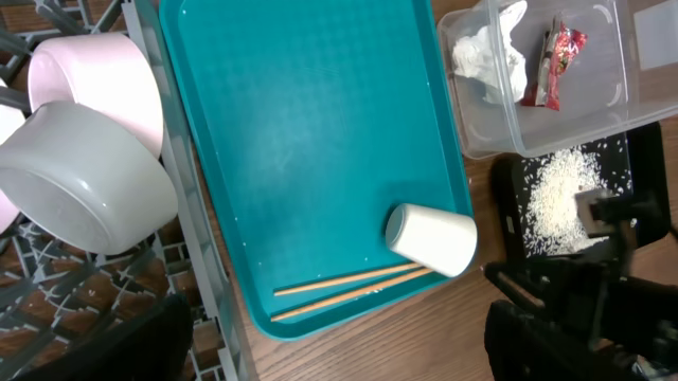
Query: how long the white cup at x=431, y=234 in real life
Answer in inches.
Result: About 4.0 in, I think.
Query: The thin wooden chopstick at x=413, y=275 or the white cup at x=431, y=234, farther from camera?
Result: Looks like the thin wooden chopstick.
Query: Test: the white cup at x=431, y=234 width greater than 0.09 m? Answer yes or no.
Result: no
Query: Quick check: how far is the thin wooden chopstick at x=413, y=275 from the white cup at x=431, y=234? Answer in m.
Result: Straight line: 0.089 m.
